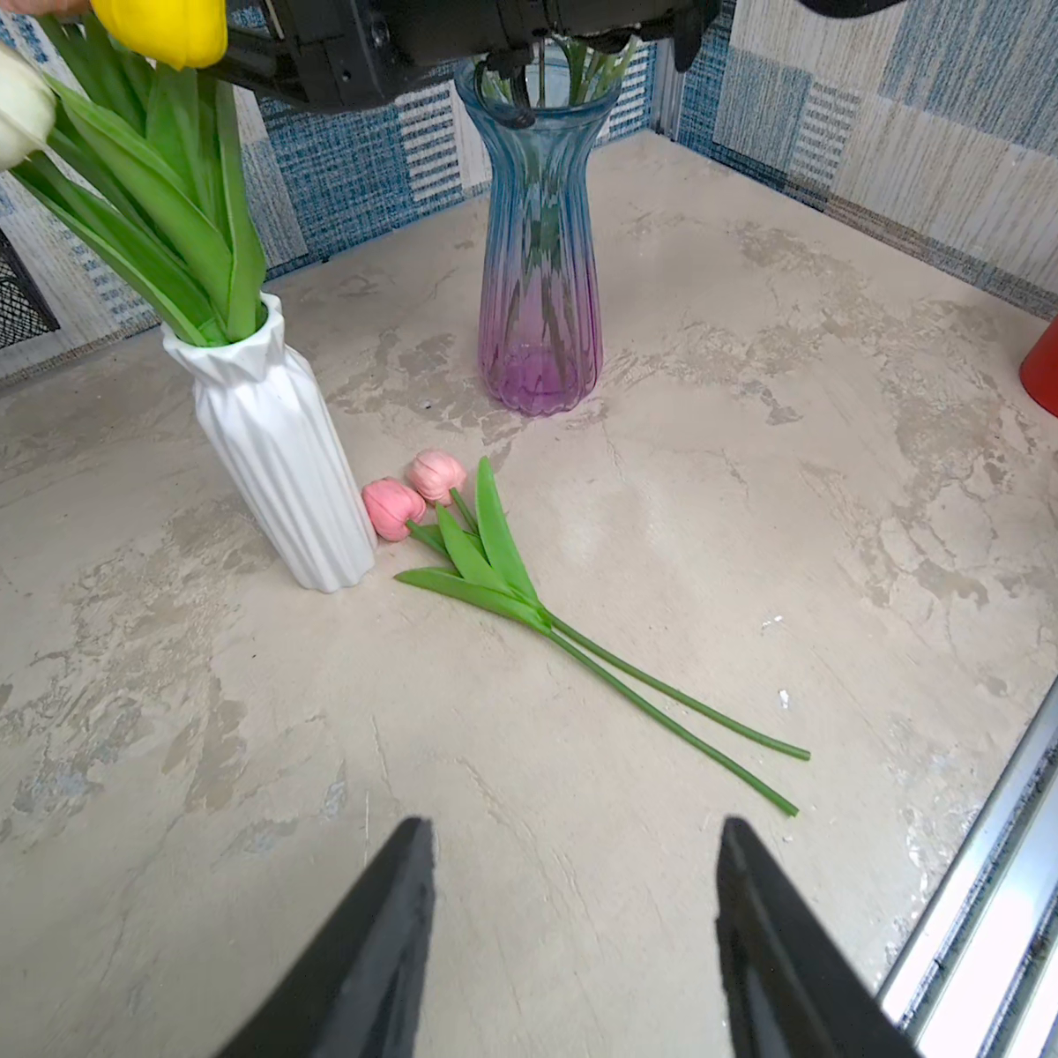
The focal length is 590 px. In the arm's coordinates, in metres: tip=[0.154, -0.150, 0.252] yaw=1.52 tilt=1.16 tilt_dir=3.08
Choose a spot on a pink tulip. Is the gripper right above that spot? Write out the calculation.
Pink tulip: at (392, 501)
Going straight down, the gripper lands at: (574, 972)
Gap right in the image ≈ -0.123 m
Gap up in the image ≈ 0.240 m
Image right, in the arm's axes = (cos(yaw), sin(yaw)) = (cos(1.52), sin(1.52)) = (0.051, 0.999)
Image up, in the arm's axes = (-sin(yaw), cos(yaw)) = (-0.999, 0.051)
Move = gap right · image right + gap up · image up = -0.123 · (0.051, 0.999) + 0.240 · (-0.999, 0.051) = (-0.246, -0.111) m
Target = tip + move = (0.154, -0.150) + (-0.246, -0.111) = (-0.092, -0.261) m
Distance to move = √((-0.246)² + (-0.111)²) = 0.270 m
Lined up (within 0.02 m)? 0.270 ≥ 0.02, so no
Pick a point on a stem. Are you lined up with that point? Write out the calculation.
Stem: at (563, 644)
Going straight down, the gripper lands at: (574, 972)
Gap right in the image ≈ -0.007 m
Gap up in the image ≈ 0.155 m
Image right, in the arm's axes = (cos(yaw), sin(yaw)) = (cos(1.52), sin(1.52)) = (0.051, 0.999)
Image up, in the arm's axes = (-sin(yaw), cos(yaw)) = (-0.999, 0.051)
Move = gap right · image right + gap up · image up = -0.007 · (0.051, 0.999) + 0.155 · (-0.999, 0.051) = (-0.155, 0.001) m
Target = tip + move = (0.154, -0.150) + (-0.155, 0.001) = (-0.001, -0.149) m
Distance to move = √((-0.155)² + 0.001²) = 0.155 m
Lined up (within 0.02 m)? 0.155 ≥ 0.02, so no
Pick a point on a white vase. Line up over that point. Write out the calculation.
White vase: at (264, 416)
Going straight down, the gripper lands at: (574, 972)
Gap right in the image ≈ -0.149 m
Gap up in the image ≈ 0.194 m
Image right, in the arm's axes = (cos(yaw), sin(yaw)) = (cos(1.52), sin(1.52)) = (0.051, 0.999)
Image up, in the arm's axes = (-sin(yaw), cos(yaw)) = (-0.999, 0.051)
Move = gap right · image right + gap up · image up = -0.149 · (0.051, 0.999) + 0.194 · (-0.999, 0.051) = (-0.201, -0.139) m
Target = tip + move = (0.154, -0.150) + (-0.201, -0.139) = (-0.047, -0.289) m
Distance to move = √((-0.201)² + (-0.139)²) = 0.244 m
Lined up before moving (within 0.02 m)? 0.244 ≥ 0.02, so no
